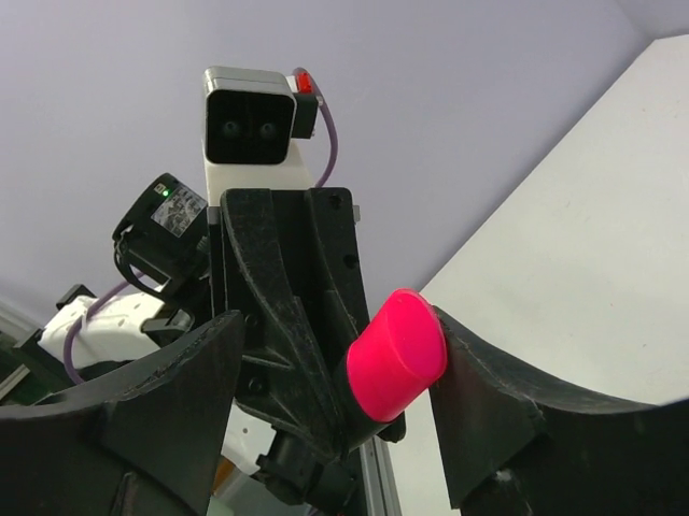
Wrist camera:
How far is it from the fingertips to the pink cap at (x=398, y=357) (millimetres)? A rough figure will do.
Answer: 48 mm
